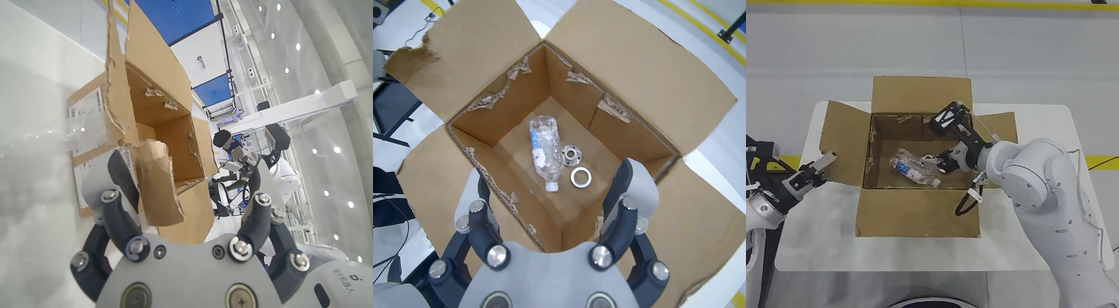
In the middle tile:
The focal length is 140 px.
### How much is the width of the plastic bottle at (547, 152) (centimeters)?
7.0

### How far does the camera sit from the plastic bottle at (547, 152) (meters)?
0.324

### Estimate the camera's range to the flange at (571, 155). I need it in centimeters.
36.4

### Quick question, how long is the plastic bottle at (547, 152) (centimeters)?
19.2

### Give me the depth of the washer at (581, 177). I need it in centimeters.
35.5

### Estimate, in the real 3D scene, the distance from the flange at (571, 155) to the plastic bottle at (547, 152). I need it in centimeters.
7.2

